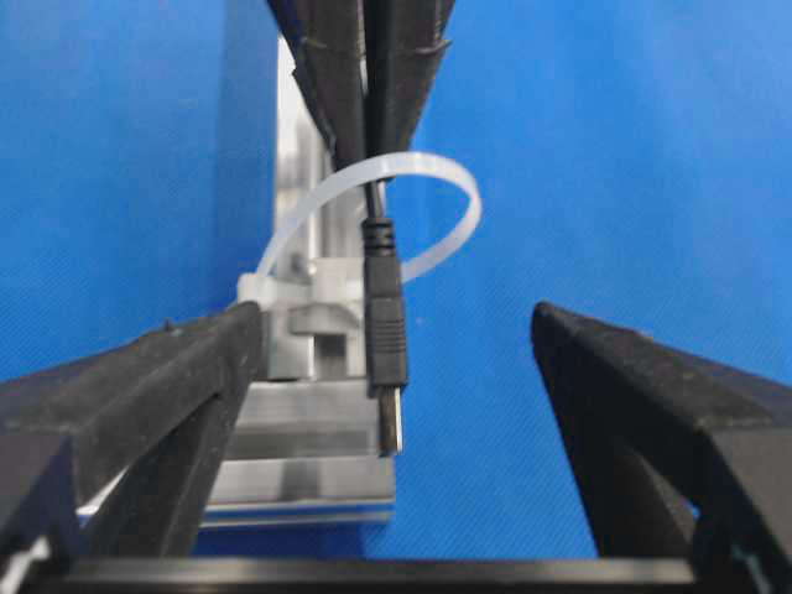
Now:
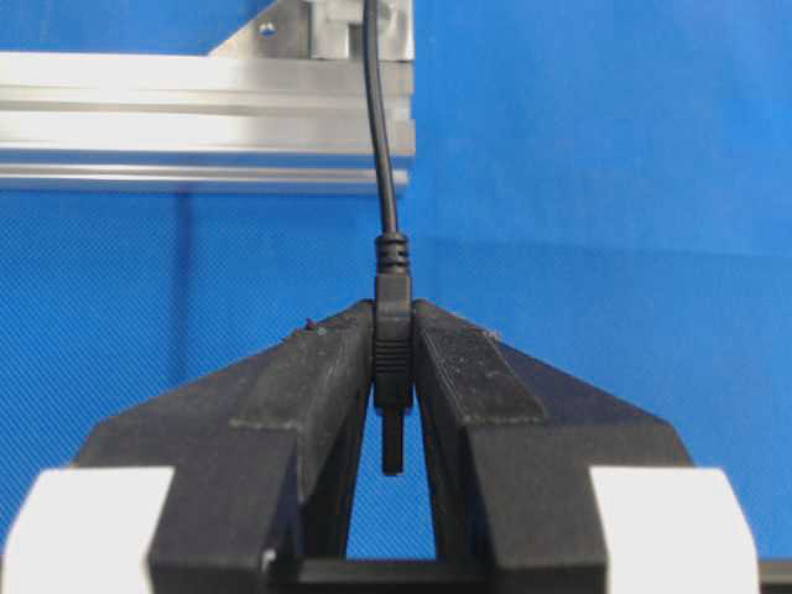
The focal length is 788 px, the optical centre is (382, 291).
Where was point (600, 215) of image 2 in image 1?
hidden
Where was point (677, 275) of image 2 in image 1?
out of view
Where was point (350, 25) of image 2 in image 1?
[316, 335]
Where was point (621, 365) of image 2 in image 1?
out of view
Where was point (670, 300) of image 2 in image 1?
out of view
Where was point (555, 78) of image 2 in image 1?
hidden
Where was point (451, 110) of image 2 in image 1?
[443, 407]
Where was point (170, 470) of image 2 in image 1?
out of view
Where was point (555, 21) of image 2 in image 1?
[560, 287]
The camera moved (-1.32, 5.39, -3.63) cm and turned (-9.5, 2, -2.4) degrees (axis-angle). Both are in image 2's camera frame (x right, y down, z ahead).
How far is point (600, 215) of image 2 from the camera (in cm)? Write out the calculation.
In image 1: hidden, so can't triangulate
Estimated depth ≈ 24.4 cm
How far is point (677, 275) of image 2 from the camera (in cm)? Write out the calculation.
In image 1: out of view, so can't triangulate
Estimated depth ≈ 24.0 cm
